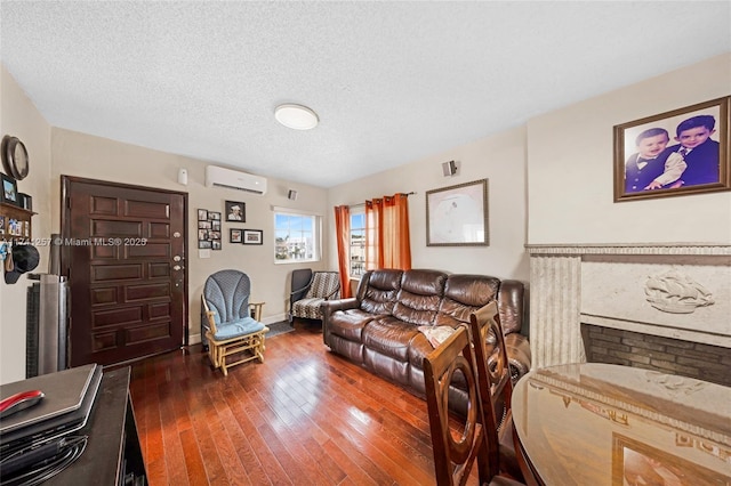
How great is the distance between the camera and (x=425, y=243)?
3373 mm

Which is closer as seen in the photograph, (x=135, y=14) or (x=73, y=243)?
(x=135, y=14)

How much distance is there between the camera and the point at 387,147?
9.78ft

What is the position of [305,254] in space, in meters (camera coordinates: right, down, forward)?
(-1.14, 0.23, 4.66)

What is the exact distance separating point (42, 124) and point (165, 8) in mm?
2123

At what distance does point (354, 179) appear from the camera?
4324 mm

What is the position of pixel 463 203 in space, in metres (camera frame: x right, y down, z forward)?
(1.19, -0.48, 2.99)

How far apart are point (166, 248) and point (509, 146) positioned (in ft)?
13.5

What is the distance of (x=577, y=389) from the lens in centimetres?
111

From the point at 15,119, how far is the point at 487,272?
4.21 metres

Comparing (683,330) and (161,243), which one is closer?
(683,330)

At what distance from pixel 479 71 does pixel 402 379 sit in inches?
98.0

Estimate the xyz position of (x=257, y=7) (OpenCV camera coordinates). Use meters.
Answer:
(-0.54, -1.19, 1.23)

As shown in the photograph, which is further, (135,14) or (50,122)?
(50,122)

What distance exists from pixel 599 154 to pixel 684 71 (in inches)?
24.7

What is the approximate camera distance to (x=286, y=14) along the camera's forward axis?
1.27 m

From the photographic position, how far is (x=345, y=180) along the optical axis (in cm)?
438

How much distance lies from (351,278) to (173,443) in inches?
116

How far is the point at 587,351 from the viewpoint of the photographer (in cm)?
208

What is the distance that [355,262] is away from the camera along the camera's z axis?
14.1 ft

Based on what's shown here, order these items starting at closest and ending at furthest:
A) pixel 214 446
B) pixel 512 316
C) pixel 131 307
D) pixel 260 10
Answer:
1. pixel 260 10
2. pixel 214 446
3. pixel 512 316
4. pixel 131 307

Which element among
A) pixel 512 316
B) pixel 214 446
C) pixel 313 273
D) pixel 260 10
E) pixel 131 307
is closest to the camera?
pixel 260 10

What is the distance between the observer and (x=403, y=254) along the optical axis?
3.50 metres
